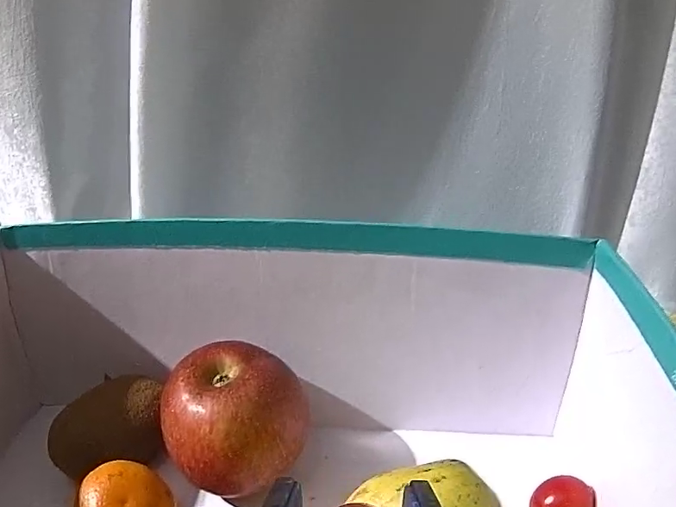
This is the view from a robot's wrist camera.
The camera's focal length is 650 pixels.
Q: If this picture were rotated 180 degrees, would the cherry tomato @ (562, 503) end up to the right or left of the red apple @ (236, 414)?
A: Left.
Q: Tapping the red apple on its right side as the camera sees it: will that move the red apple away from the yellow pear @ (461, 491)?
A: Yes.
Q: Is a rightward sweep from the image centre the one that risks meeting the yellow pear?
A: Yes.
Q: Which would leave less of the scene visible when the robot holds it up to its camera, the cherry tomato @ (562, 503) or the red apple?
A: The red apple.
Q: A snug case is made for the cherry tomato @ (562, 503) and another for the red apple. Which case should the gripper reach for to store the cherry tomato @ (562, 503), the bigger box or the smaller box?
A: The smaller box.
